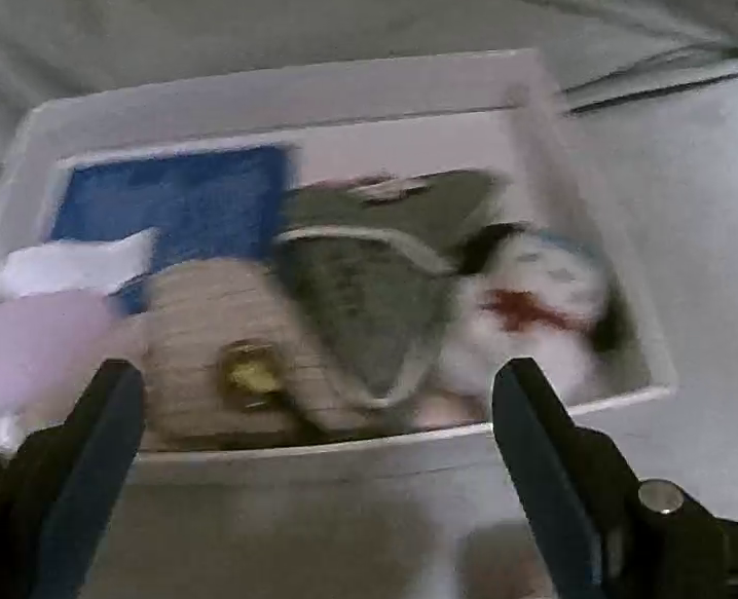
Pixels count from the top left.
Prompt: Estimate depth: point (126, 68). In cm, please. Round it.
Response: 31

Prompt: Estimate the distance between the camera and point (545, 178). In cm, please. Round it.
Response: 30

Prompt: Is point (352, 549) nearer the camera than point (594, 237), or is it the reverse?
Response: point (352, 549)

Prompt: which is nearer, point (371, 385) or point (620, 428)
Response: point (371, 385)

